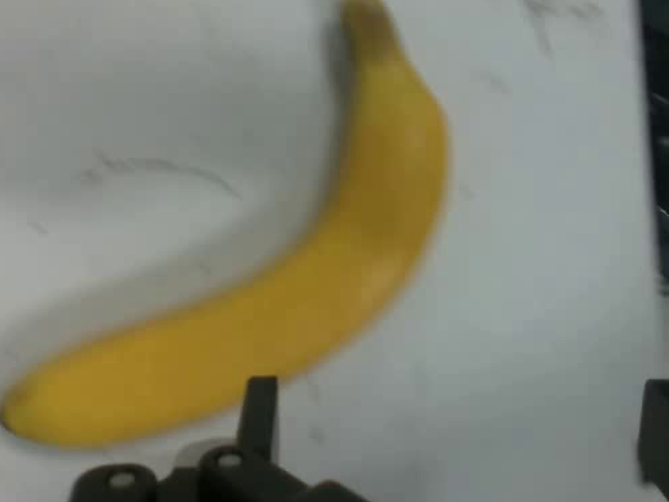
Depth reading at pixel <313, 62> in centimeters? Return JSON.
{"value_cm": 29.5}
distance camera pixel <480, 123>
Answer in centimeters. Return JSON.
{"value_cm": 31.1}
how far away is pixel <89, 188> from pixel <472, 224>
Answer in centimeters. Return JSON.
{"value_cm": 14.4}
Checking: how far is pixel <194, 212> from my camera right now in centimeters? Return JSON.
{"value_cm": 29.5}
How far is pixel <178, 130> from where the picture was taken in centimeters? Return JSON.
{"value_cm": 28.9}
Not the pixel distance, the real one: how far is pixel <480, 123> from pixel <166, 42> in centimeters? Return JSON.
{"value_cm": 12.0}
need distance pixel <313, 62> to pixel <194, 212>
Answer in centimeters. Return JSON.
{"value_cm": 6.9}
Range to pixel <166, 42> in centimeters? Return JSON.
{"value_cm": 28.4}
